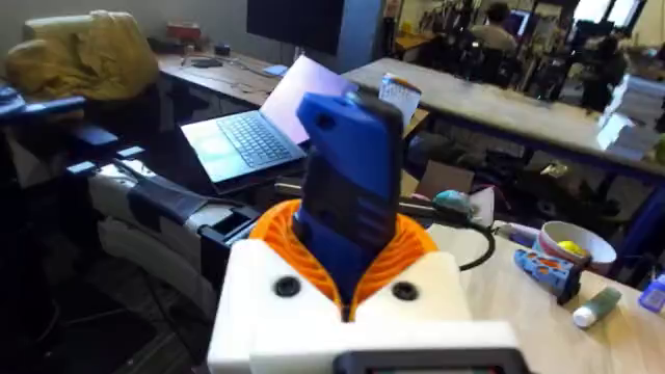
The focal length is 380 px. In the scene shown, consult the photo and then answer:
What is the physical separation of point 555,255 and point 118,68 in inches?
63.61

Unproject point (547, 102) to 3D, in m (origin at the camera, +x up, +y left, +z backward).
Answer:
(0.492, -1.299, -2.357)

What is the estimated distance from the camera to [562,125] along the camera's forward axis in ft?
6.55

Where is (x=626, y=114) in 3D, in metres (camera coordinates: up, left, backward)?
(0.345, -1.491, -1.964)

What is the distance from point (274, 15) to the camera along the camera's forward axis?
6.042ft

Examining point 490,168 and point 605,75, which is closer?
point 490,168

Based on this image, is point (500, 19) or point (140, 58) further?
point (500, 19)

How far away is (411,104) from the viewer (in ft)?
4.57

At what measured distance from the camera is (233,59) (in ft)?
6.49

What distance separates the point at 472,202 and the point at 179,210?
2.801 feet

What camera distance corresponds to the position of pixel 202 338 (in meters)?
1.48

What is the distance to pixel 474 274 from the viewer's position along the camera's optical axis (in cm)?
70.2

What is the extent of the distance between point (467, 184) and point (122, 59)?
1.39 meters

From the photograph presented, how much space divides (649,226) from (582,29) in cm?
351.4

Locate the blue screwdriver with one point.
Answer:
[348, 170]

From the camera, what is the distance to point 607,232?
2094 mm

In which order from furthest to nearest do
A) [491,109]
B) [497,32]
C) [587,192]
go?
[497,32] → [587,192] → [491,109]

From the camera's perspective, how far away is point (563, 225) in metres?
0.89
